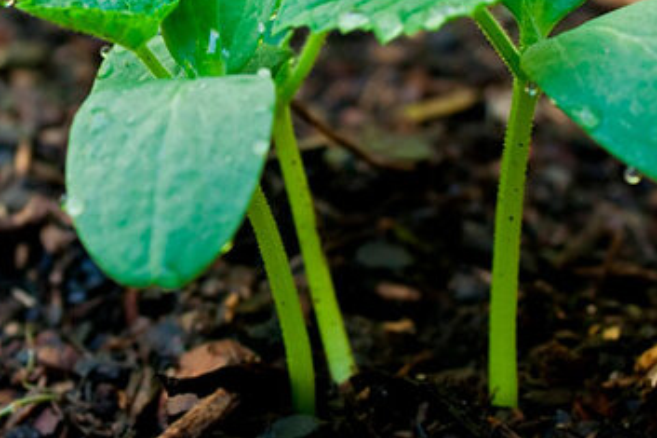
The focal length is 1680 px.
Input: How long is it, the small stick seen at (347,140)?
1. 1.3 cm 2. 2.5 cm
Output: 2
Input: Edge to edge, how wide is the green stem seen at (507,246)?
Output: 0.3 cm
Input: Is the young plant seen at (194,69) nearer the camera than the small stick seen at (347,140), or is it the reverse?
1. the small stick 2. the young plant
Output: 2
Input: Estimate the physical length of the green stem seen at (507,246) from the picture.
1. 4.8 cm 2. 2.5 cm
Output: 1
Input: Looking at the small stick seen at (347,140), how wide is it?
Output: 0.2 cm
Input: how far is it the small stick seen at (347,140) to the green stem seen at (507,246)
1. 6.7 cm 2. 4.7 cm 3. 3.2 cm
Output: 1
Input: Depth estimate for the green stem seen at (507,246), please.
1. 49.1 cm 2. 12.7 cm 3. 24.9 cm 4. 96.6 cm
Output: 3
